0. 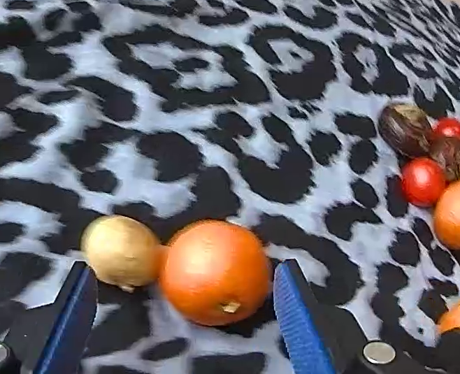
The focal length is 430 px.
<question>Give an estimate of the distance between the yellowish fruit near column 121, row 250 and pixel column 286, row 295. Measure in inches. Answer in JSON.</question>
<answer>{"estimate_in": 2.5}</answer>
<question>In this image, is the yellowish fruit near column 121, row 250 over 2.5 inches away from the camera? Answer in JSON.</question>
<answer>{"estimate": true}</answer>
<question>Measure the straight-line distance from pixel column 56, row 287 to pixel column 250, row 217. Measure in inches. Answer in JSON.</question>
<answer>{"estimate_in": 3.7}</answer>
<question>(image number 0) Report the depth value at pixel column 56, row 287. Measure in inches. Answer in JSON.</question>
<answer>{"estimate_in": 5.7}</answer>
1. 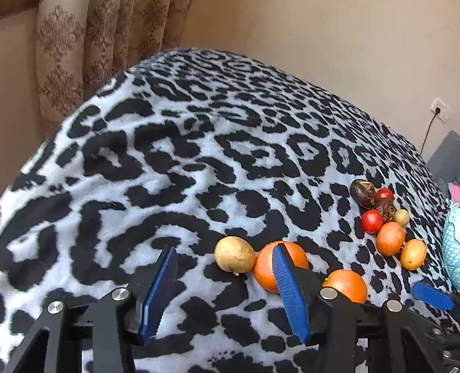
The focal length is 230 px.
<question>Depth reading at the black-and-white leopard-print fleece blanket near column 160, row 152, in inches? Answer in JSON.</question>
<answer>{"estimate_in": 8.2}</answer>
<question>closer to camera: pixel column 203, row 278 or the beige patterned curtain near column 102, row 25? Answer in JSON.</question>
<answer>{"estimate": "pixel column 203, row 278"}</answer>
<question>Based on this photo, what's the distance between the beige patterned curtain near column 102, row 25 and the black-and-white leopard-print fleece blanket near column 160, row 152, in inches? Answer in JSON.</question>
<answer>{"estimate_in": 19.1}</answer>
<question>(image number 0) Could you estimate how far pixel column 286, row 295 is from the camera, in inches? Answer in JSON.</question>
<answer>{"estimate_in": 4.4}</answer>
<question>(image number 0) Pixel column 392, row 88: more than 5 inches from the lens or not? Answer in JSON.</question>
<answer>{"estimate": true}</answer>
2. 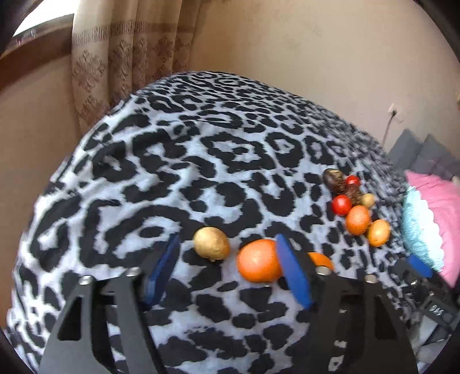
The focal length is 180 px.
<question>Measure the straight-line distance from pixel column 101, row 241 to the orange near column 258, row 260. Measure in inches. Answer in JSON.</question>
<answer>{"estimate_in": 5.0}</answer>
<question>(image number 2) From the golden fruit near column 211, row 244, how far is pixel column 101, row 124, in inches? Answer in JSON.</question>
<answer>{"estimate_in": 8.8}</answer>
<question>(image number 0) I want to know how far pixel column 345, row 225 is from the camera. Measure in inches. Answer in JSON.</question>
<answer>{"estimate_in": 8.5}</answer>
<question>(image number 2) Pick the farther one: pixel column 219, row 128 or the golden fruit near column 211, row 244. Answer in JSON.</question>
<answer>{"estimate": "pixel column 219, row 128"}</answer>
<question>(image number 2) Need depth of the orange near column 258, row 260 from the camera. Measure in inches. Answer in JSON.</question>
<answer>{"estimate_in": 4.7}</answer>
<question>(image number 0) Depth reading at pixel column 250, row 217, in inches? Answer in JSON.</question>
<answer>{"estimate_in": 7.8}</answer>
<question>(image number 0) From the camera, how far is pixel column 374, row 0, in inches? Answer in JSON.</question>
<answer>{"estimate_in": 16.8}</answer>
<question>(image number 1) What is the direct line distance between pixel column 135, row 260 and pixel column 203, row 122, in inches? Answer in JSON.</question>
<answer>{"estimate_in": 6.4}</answer>
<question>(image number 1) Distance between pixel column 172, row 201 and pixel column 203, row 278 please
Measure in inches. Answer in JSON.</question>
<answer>{"estimate_in": 2.7}</answer>
